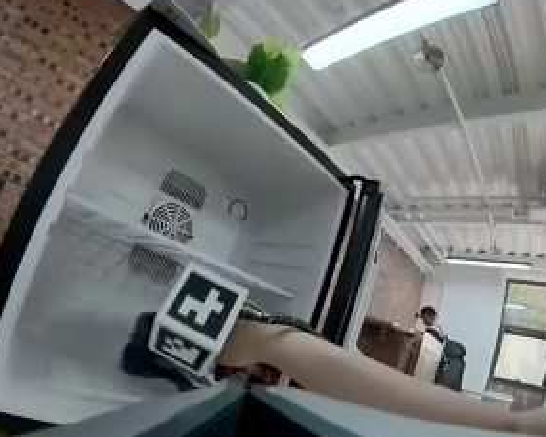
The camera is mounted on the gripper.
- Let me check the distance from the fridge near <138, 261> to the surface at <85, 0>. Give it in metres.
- 2.101 metres
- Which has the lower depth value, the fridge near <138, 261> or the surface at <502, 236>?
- the fridge near <138, 261>
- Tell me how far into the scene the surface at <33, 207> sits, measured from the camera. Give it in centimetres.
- 19.8 centimetres
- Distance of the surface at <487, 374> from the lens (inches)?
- 133.3 inches
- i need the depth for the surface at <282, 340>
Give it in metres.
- 0.270 metres
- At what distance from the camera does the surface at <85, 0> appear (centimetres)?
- 147.3 centimetres
